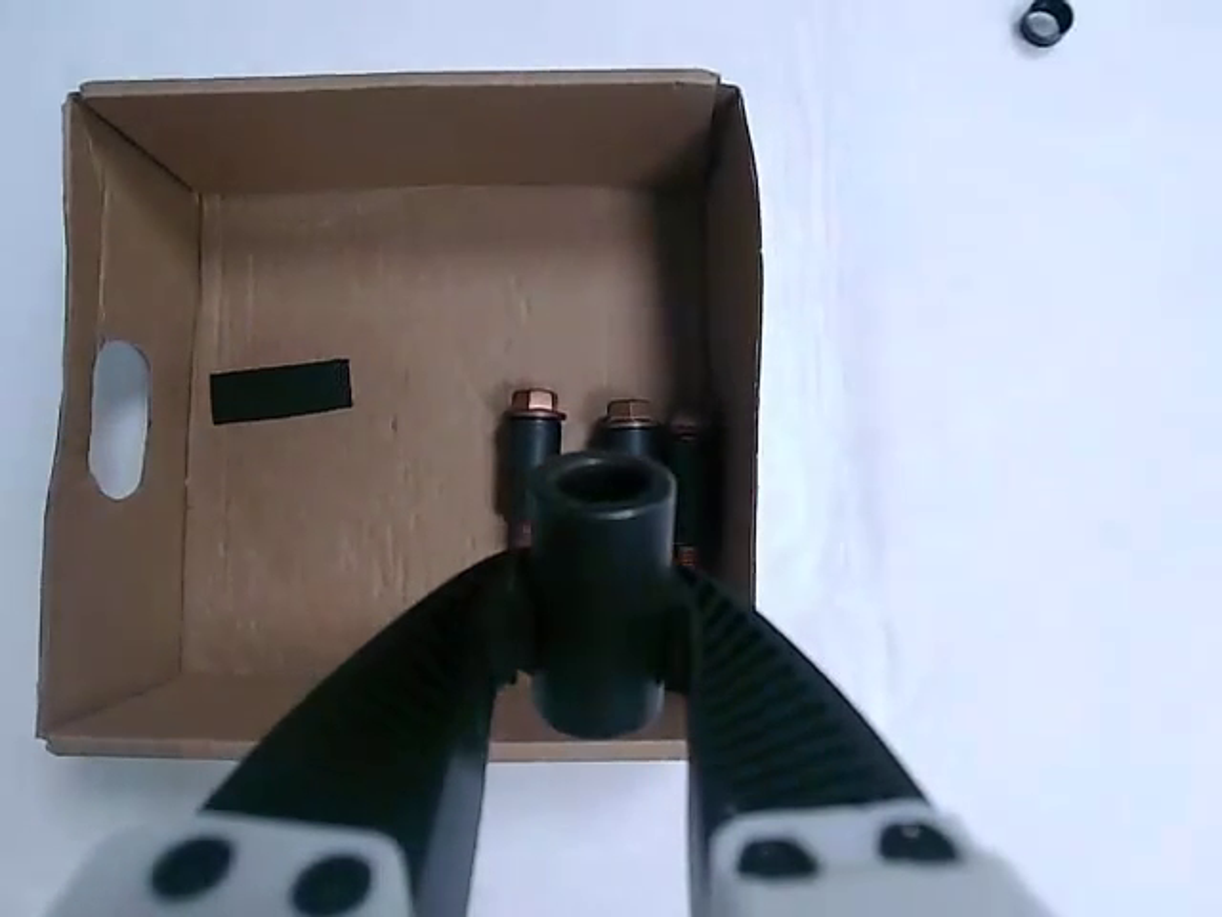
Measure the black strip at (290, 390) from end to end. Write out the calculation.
True size ≈ 4.7 cm
Opposite edges: (212, 399), (351, 384)
Size in the image = √((351 - 212)² + (399 - 384)²) = 140 px
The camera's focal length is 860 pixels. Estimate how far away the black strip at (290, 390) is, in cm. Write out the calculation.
Distance from the camera = focal length · true size / size in the image = 860 · 4.7 / 140 = 28.9 cm
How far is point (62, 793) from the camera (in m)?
0.29
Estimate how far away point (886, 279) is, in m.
0.29
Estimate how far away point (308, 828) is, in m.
0.08
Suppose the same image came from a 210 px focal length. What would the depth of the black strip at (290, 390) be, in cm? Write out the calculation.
Distance from the camera = focal length · true size / size in the image = 210 · 4.7 / 140 = 7.0 cm
